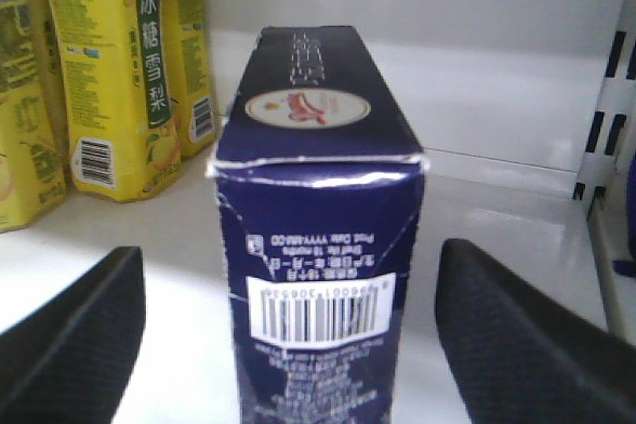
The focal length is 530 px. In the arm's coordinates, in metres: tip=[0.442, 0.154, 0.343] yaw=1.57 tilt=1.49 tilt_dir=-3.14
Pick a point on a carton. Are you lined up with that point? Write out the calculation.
Carton: pixel (316, 263)
Where the gripper would land if lowered straight down: (292, 282)
Error right in the picture: about 0.005 m
Error up in the picture: about -0.009 m (as if seen from straight overhead; perspective puts the point's pixel above the landing spot)
Picture right, in the arm's axes = (cos(yaw), sin(yaw)) = (cos(1.57), sin(1.57)) = (0.001, 1.000)
Picture up, in the arm's axes = (-sin(yaw), cos(yaw)) = (-1.000, 0.001)
Move = error right * picture right + error up * picture up = 0.005 * (0.001, 1.000) + (-0.009) * (-1.000, 0.001) = (0.009, 0.005) m
Goal = tip + move = (0.442, 0.154) + (0.009, 0.005) = (0.451, 0.159) m
Distance to move = sqrt(0.009^2 + 0.005^2) = 0.010 m
Lined up (within 0.02 m)? 0.010 < 0.02, so yes
